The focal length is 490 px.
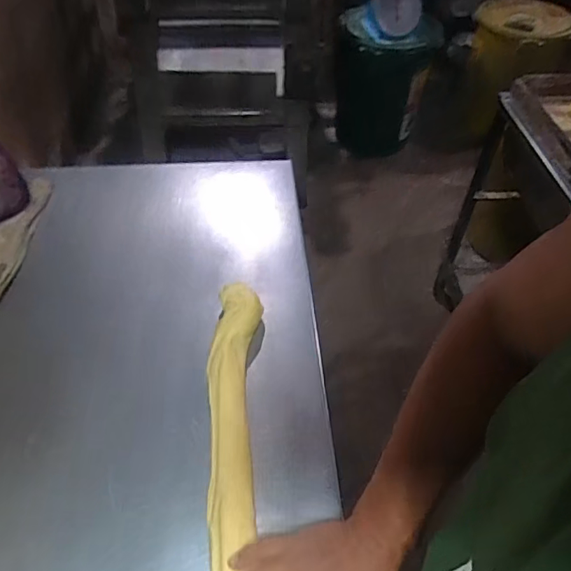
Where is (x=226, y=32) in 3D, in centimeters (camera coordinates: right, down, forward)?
(-22.7, -99.0, 193.4)

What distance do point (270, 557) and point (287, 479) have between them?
135 mm

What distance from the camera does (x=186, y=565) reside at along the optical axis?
0.504 meters

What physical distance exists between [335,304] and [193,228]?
99.2 cm

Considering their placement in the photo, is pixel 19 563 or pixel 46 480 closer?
pixel 19 563

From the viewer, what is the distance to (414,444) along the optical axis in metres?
0.440

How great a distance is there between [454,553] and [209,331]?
1.616ft

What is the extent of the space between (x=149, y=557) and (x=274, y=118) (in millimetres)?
1685

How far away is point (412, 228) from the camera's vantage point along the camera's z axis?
2.037 metres

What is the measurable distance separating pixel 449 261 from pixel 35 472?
1514 mm

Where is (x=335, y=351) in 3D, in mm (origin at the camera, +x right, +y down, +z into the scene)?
(184, 243, 1777)

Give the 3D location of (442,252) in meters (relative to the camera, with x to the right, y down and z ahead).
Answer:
(0.600, -0.125, 1.842)

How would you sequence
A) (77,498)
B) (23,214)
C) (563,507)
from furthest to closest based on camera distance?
(23,214) → (77,498) → (563,507)

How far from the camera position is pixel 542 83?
1.135 meters

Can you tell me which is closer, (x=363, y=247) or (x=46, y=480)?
(x=46, y=480)

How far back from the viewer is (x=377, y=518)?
42.5 centimetres

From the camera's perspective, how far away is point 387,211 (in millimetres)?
2118

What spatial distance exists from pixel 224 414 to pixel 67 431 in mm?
209

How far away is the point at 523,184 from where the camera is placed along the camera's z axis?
4.632 feet

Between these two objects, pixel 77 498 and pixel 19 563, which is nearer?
pixel 19 563

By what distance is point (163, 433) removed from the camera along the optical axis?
63.4 centimetres

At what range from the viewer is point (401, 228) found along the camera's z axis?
2.039 metres

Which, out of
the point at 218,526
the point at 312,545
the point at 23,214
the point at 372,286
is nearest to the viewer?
the point at 312,545
